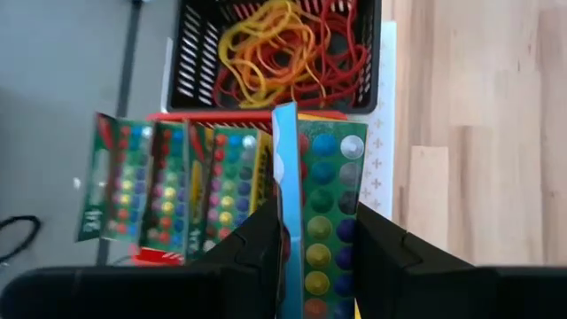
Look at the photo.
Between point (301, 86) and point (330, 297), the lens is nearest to point (330, 297).
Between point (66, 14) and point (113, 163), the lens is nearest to point (113, 163).
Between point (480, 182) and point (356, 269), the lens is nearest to point (356, 269).
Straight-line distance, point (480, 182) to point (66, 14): 85.7 in.
